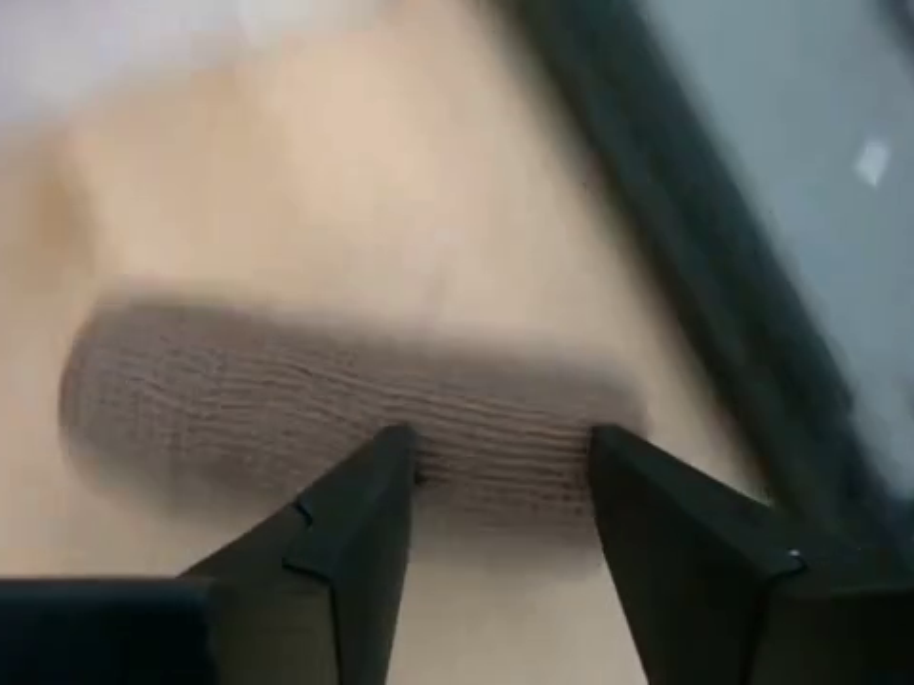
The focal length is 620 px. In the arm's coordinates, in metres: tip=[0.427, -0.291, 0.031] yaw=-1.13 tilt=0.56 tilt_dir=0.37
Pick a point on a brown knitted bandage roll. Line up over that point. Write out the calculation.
Brown knitted bandage roll: pixel (341, 408)
Spot straight below the gripper: (496, 451)
Offset right in the image ≈ -0.028 m
Offset up in the image ≈ 0.008 m
Image right, in the arm's axes = (cos(yaw), sin(yaw)) = (cos(-1.13), sin(-1.13)) = (0.427, -0.904)
Image up, in the arm's axes = (-sin(yaw), cos(yaw)) = (0.904, 0.427)
Move = offset right × image right + offset up × image up = -0.028 × (0.427, -0.904) + 0.008 × (0.904, 0.427) = (-0.005, 0.029) m
Target = tip + move = (0.427, -0.291) + (-0.005, 0.029) = (0.422, -0.262) m
Distance to move = √((-0.005)² + 0.029²) = 0.029 m
Already lined up (within 0.02 m)? 0.029 ≥ 0.02, so no
